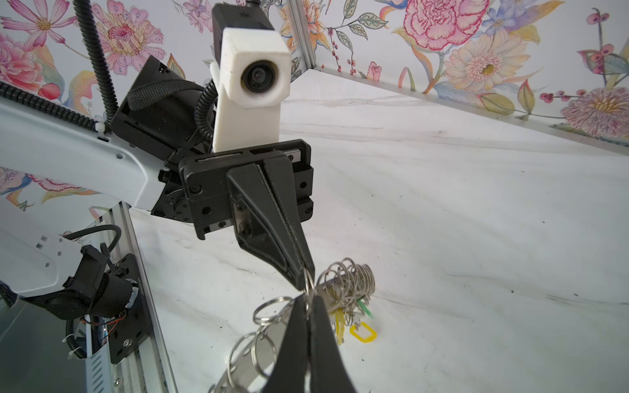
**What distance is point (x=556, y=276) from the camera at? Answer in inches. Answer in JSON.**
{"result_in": 10.9}

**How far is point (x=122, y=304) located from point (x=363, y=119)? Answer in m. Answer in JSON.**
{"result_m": 0.608}

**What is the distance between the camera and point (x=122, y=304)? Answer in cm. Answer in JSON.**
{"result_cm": 38.7}

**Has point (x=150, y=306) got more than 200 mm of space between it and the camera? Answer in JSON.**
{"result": true}

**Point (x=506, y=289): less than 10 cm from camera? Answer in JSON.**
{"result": false}

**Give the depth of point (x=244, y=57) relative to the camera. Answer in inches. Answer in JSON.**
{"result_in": 4.1}

